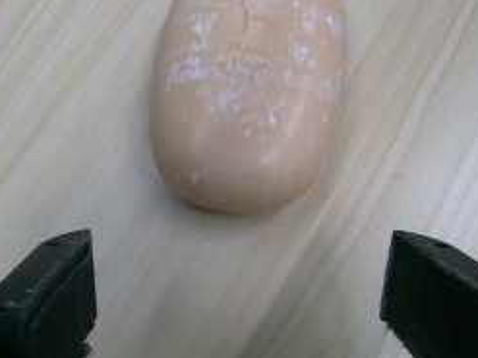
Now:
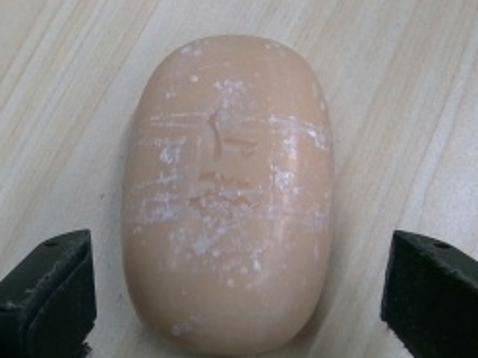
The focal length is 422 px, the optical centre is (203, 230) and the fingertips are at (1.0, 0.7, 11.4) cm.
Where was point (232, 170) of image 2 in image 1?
[257, 42]
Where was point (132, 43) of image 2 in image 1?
out of view
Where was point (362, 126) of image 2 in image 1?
[374, 41]
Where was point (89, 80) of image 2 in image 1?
out of view
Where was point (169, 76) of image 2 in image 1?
out of view
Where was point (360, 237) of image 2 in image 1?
[362, 135]
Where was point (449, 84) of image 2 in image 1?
[455, 13]
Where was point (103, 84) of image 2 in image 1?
out of view
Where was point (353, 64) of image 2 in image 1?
out of view
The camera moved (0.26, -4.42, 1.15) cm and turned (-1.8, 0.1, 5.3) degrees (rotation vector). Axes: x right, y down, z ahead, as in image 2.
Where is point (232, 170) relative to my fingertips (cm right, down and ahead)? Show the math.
In image 1: (257, 42)
Lens distortion: small
With the camera's turn undone = (257, 42) rotated by (1.8, -0.1, -5.3) degrees = (239, 22)
Shift in y = 22 - 170 = -148 px
Pixels from centre = 22 - 230 = -208 px
Depth = (focal length * move down - pixels from centre * move ahead) / shift = (422 * (-4.42) - (-208) * 1.15) / (-148) = (-1865.24 - (-239.2)) / (-148) = -1626.04 / (-148) = 11.0 cm
Right of the camera = (x - centre x) * depth / focal length = (232 - 203) * 11.0 / 422 = 0.8 cm
Down from the camera = (y - centre y) * depth / focal length = (170 - 230) * 11.0 / 422 = -1.6 cm
From the fingertips = (right, down, depth) - fingertips = (0.8, -1.6, 11.0) - (1.0, 0.7, 11.4) = (-0.2, -2.3, -0.4) cm
Between the fingers? no
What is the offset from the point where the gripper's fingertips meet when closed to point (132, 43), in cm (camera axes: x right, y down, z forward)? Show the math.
In image 1: out of view, so can't triangulate
Estimated depth: about 14.7 cm
Right of the camera = (x - centre x) * depth / focal length = (132 - 203) * 14.7 / 422 = -2.5 cm
Down from the camera = (y - centre y) * depth / focal length = (43 - 230) * 14.7 / 422 = -6.5 cm
From the fingertips = (right, down, depth) - fingertips = (-2.5, -6.5, 14.7) - (1.0, 0.7, 11.4) = (-3.5, -7.2, 3.3) cm
Between the fingers? no
